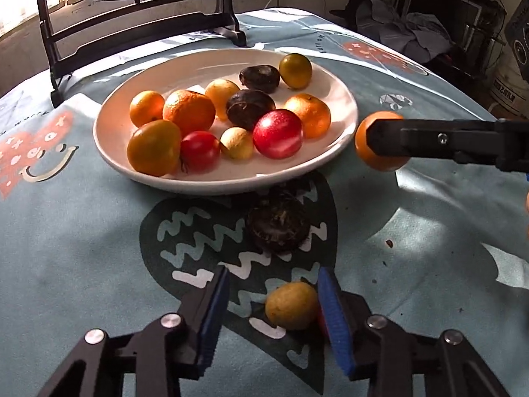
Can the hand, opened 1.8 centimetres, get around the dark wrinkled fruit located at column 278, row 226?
no
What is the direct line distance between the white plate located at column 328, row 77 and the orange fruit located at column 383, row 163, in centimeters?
19.0 centimetres
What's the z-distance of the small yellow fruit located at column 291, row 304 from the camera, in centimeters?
12.7 centimetres
